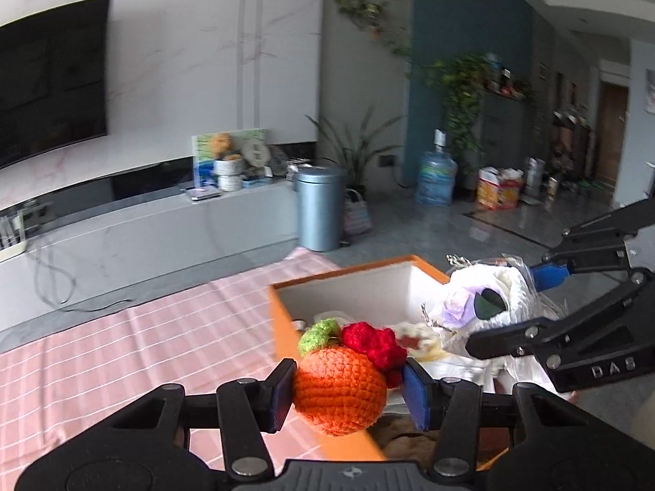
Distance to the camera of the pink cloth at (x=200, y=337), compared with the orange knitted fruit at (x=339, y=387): farther.
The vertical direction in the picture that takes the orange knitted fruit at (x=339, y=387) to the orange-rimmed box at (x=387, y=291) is up.
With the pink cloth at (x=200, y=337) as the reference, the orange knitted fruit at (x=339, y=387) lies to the right in the picture.
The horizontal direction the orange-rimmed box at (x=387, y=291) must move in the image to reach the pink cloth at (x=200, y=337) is left.
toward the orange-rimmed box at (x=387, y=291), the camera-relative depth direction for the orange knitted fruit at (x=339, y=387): farther
